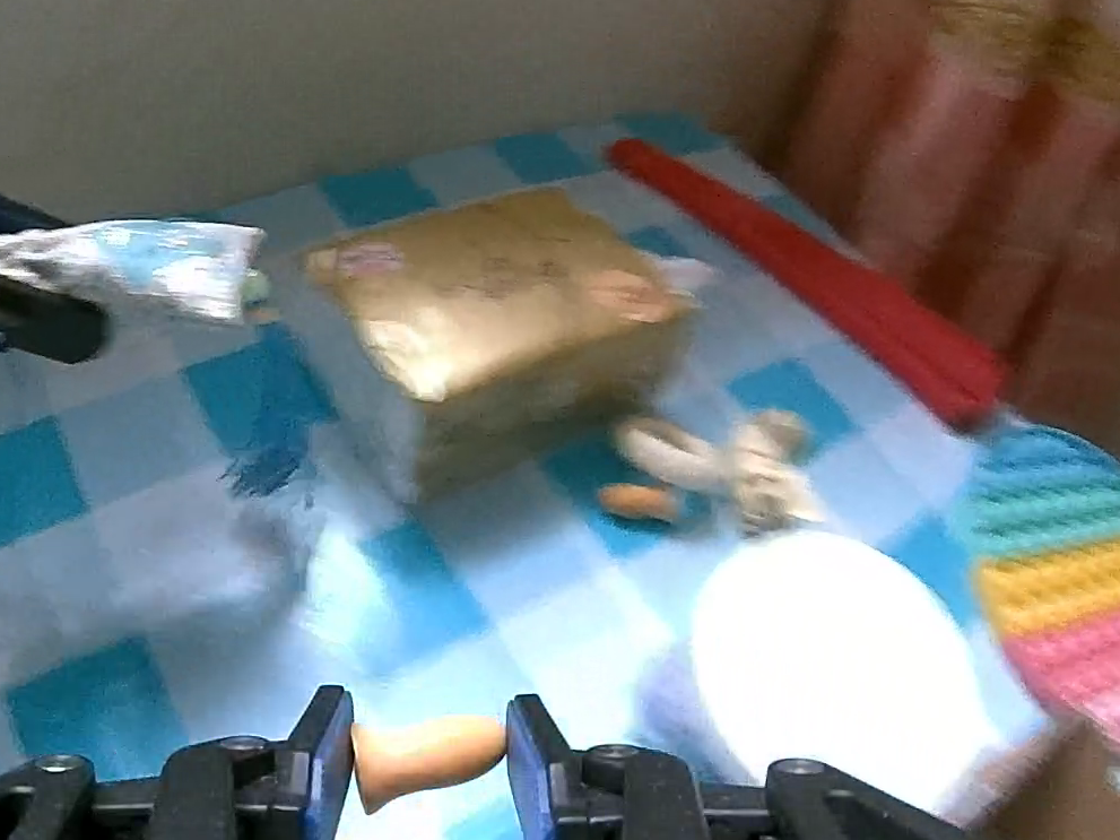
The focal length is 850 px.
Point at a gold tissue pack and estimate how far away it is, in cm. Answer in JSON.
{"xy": [475, 335], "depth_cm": 28.7}
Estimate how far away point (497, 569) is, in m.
0.306
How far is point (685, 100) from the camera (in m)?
0.527
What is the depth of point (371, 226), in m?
0.411
